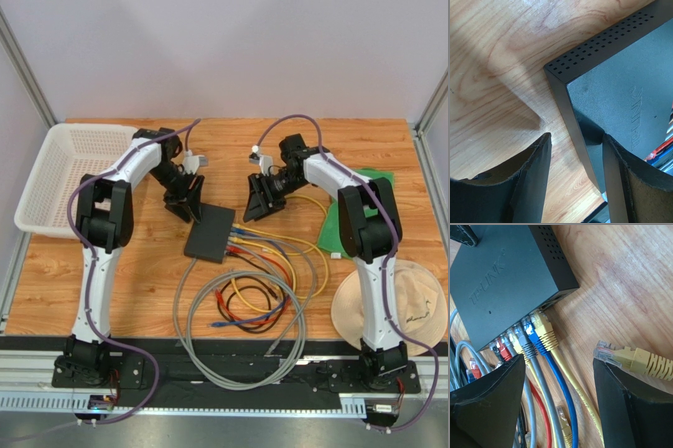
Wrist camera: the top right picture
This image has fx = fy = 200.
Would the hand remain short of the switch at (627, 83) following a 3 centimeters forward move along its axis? no
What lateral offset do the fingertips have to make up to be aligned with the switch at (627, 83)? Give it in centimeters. Roughly 3.4 centimeters right for the switch at (627, 83).
